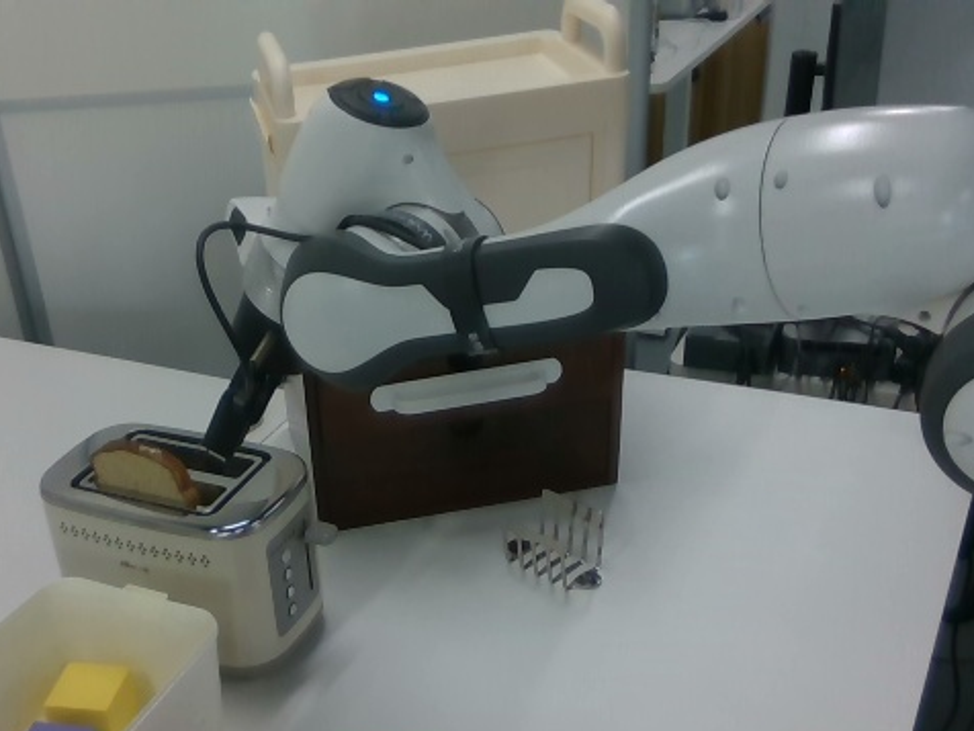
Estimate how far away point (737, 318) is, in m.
0.70
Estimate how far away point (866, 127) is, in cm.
62.7
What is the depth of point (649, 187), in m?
0.69
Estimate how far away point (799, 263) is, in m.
0.65
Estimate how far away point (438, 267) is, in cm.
73.0
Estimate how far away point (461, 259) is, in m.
0.72
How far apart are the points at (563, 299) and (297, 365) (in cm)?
31.4
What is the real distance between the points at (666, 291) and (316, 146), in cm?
27.3
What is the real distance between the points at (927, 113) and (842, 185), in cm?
5.4
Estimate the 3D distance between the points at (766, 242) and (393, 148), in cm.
26.8
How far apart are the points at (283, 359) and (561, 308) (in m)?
0.31
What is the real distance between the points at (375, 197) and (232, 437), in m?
0.23
